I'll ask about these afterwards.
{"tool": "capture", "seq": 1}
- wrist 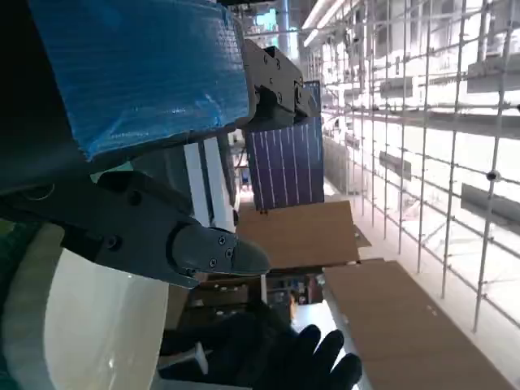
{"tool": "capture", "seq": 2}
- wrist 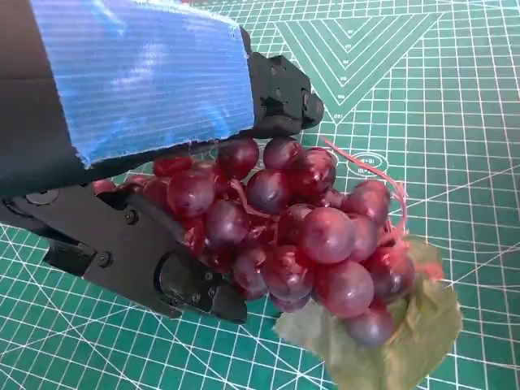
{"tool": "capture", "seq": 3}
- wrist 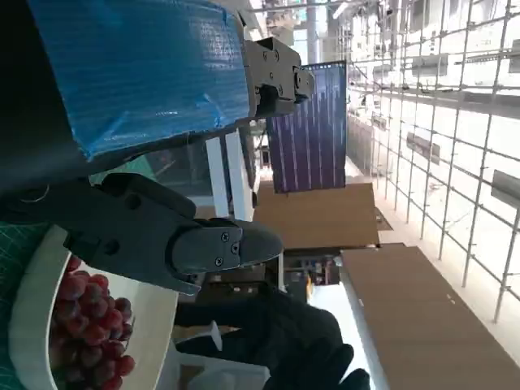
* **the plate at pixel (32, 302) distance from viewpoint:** 218 millimeters
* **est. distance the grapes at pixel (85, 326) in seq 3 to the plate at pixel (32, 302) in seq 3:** 58 millimeters
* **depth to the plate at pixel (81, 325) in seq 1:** 350 millimeters
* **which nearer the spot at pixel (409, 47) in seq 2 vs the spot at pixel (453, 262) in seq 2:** the spot at pixel (453, 262) in seq 2
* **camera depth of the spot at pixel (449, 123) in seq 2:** 200 millimeters
